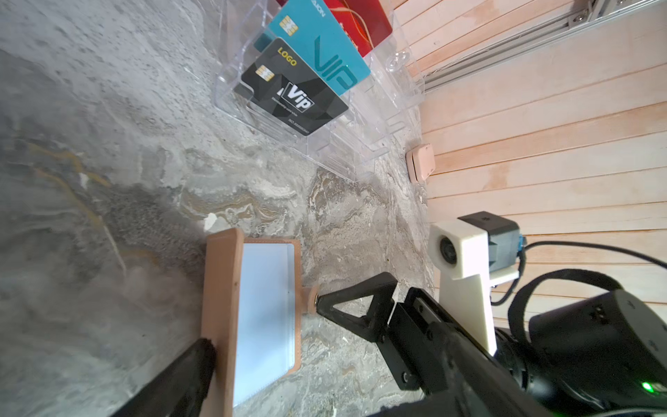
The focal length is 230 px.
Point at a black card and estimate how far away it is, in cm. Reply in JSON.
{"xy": [290, 91], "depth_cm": 18.3}
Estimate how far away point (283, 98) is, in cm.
18.8
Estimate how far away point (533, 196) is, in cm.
57.3
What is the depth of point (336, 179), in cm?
28.1
